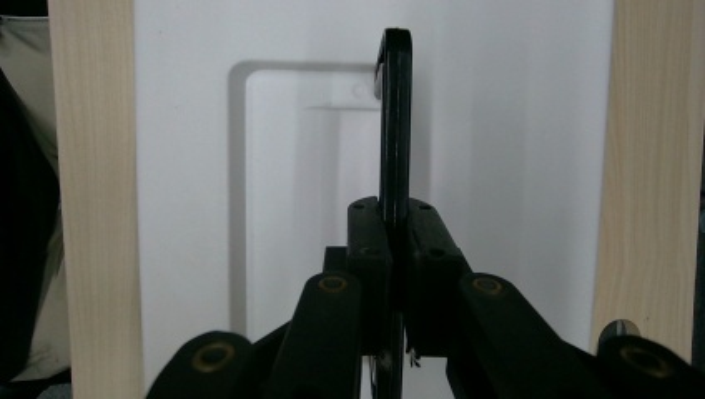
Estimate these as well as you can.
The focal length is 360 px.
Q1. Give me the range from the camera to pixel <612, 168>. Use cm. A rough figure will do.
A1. 36

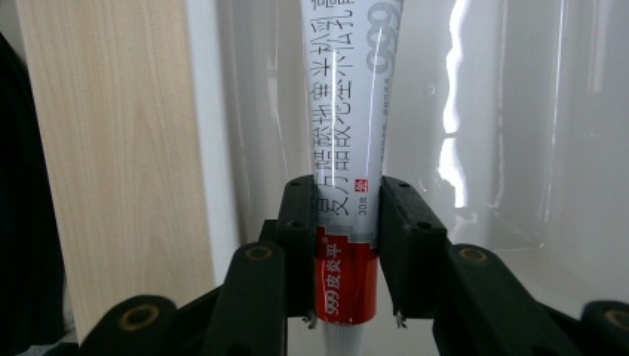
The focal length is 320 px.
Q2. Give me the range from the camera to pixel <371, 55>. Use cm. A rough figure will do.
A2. 8

